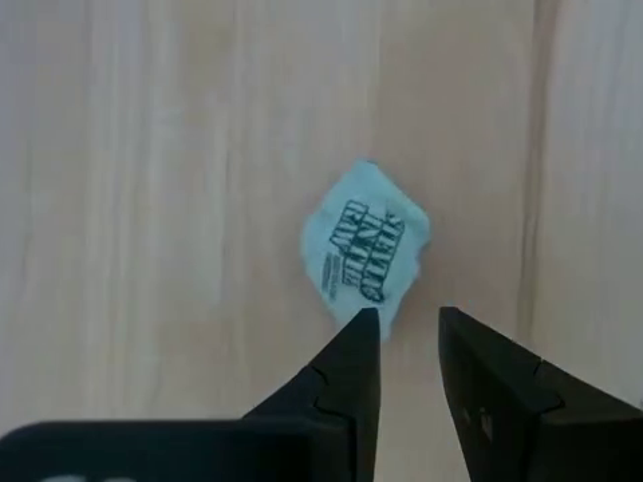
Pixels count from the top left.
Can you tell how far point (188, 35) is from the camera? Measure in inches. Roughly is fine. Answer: 6 in.
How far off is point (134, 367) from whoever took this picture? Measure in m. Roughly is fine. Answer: 0.16 m.
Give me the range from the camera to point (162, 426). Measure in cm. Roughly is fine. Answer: 4 cm.
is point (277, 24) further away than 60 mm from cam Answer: Yes.
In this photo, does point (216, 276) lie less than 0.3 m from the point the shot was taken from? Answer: Yes.
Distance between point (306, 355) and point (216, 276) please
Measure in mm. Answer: 41 mm.
